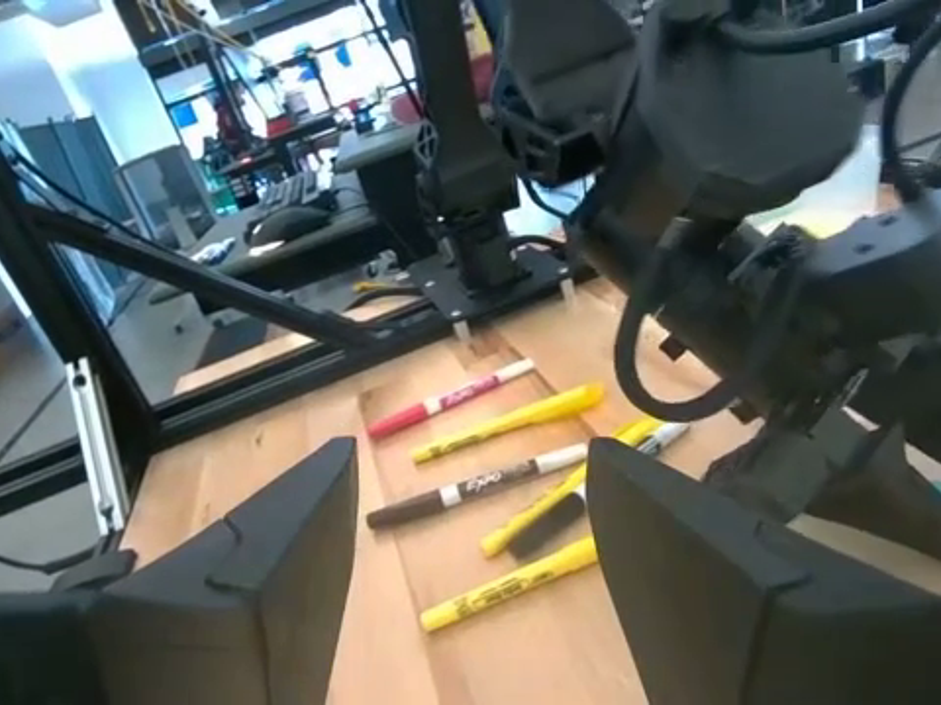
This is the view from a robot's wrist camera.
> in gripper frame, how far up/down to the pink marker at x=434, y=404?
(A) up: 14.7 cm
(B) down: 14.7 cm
B
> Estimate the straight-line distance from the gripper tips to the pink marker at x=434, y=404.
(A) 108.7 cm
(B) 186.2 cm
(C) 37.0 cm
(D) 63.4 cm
C
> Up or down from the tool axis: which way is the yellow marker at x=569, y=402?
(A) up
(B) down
B
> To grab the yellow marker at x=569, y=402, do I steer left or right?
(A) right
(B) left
A
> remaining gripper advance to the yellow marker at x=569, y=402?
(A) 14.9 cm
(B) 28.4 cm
B
